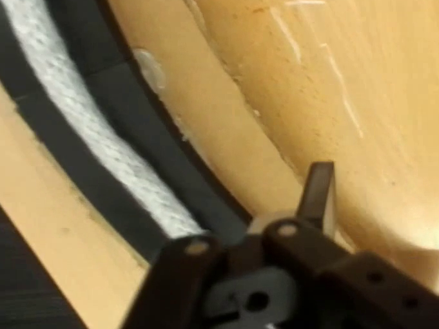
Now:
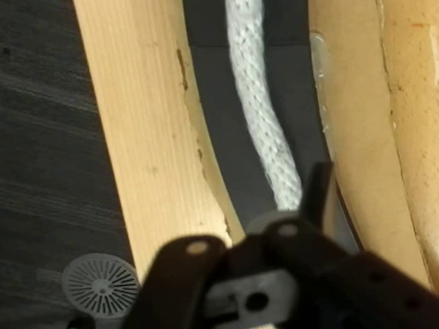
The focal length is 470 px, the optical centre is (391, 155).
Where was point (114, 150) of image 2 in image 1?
[20, 225]
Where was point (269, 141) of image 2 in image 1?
[122, 165]
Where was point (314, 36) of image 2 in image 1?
[139, 52]
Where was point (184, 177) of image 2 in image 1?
[96, 229]
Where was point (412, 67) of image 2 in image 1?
[271, 53]
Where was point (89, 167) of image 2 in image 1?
hidden
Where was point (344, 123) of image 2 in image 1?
[204, 126]
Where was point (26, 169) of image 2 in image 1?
[34, 278]
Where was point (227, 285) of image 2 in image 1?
on the gripper
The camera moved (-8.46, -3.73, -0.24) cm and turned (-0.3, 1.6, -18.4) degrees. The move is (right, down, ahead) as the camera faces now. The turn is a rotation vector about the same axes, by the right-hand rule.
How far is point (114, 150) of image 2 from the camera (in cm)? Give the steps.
Same point in image 1: (20, 225)
Lens distortion: small
Without the rotation = (20, 225) rotated by (0.3, -1.6, 18.4) degrees = (-4, 99)
Shift in x = -4 - 114 = -118 px
Pixels from centre = -4 - 391 = -395 px
Depth = (focal length * move right - pixels from centre * move ahead) / shift = (470 * (-8.46) - (-395) * (-0.24)) / (-118) = (-3976.2 - 94.8) / (-118) = -4071 / (-118) = 34.5 cm
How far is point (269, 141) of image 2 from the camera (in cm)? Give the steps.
Same point in image 1: (122, 165)
Lens distortion: small
Without the rotation = (122, 165) rotated by (0.3, -1.6, 18.4) degrees = (116, 74)
Shift in x = 116 - 269 = -153 px
Pixels from centre = 116 - 391 = -275 px
Depth = (focal length * move right - pixels from centre * move ahead) / shift = (470 * (-8.46) - (-275) * (-0.24)) / (-153) = (-3976.2 - 66) / (-153) = -4042.2 / (-153) = 26.4 cm
